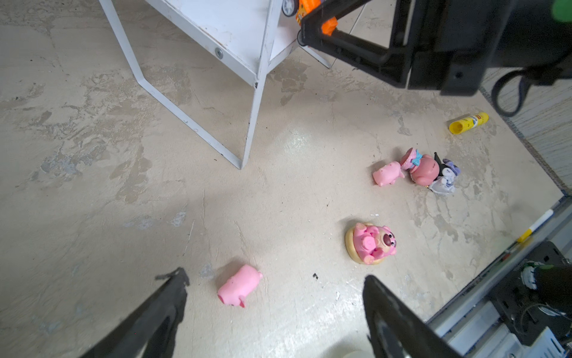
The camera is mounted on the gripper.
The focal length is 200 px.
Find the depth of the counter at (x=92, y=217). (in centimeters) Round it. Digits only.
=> 23
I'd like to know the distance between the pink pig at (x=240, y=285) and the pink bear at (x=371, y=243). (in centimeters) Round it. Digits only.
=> 17
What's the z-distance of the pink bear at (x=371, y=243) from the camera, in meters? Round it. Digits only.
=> 0.26
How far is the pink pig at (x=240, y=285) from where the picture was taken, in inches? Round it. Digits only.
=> 8
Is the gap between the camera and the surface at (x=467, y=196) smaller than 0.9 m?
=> yes
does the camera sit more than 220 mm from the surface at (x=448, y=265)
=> yes
